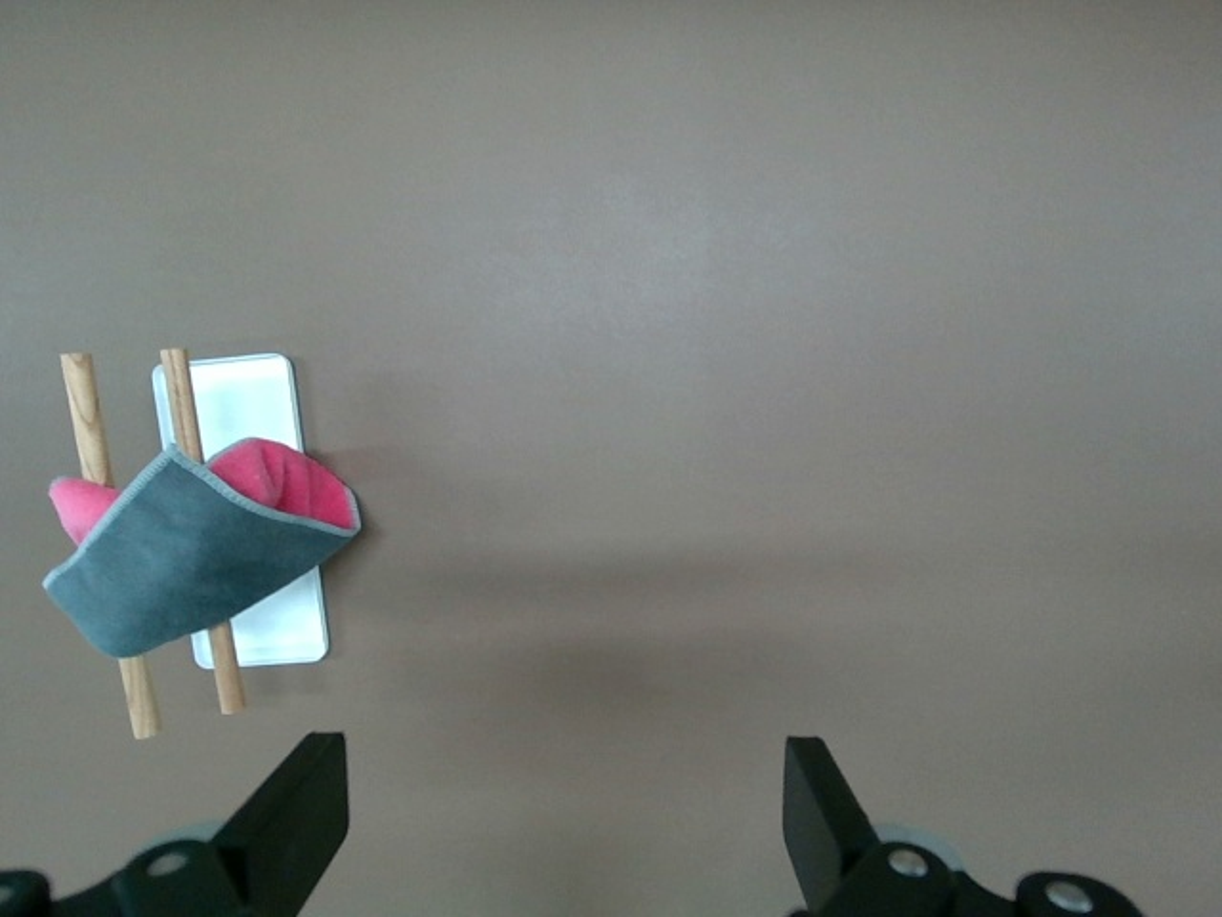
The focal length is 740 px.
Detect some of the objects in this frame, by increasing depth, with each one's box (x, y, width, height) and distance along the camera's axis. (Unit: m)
wooden stick: [61, 353, 99, 386], 0.431 m
wooden stick: [160, 348, 86, 366], 0.486 m
white rectangular tray: [153, 353, 175, 316], 0.559 m

